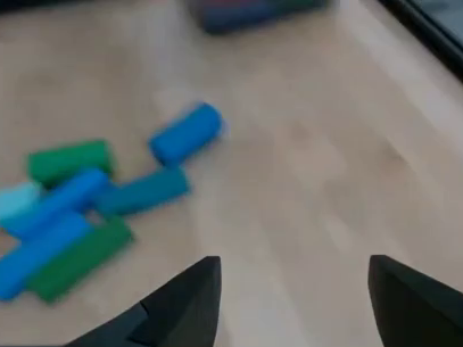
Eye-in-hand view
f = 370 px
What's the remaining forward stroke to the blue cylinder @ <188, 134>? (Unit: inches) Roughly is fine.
Still 8in.
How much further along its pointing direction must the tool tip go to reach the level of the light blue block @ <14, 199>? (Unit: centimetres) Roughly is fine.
17cm forward.
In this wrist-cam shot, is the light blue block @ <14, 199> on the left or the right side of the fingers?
Left, that's it.
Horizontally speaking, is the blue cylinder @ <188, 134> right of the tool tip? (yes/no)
No.
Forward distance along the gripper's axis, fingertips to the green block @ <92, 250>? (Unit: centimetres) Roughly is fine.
Roughly 14cm ahead of the tips.
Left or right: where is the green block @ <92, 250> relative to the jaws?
Left, judging by the image.
